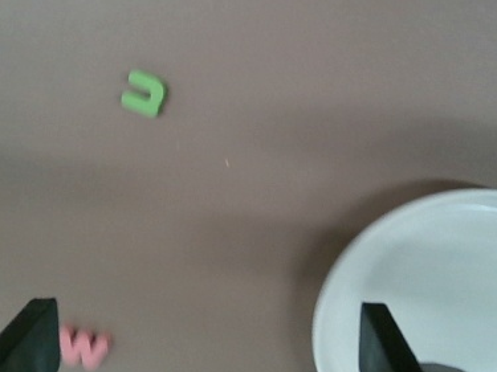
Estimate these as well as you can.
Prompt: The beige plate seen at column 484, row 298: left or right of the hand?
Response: Right.

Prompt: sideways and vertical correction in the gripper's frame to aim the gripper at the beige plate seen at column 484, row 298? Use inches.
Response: Right 6.7 inches, down 2.9 inches.

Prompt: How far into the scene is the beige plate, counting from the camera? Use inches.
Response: Approximately 13.3 inches.

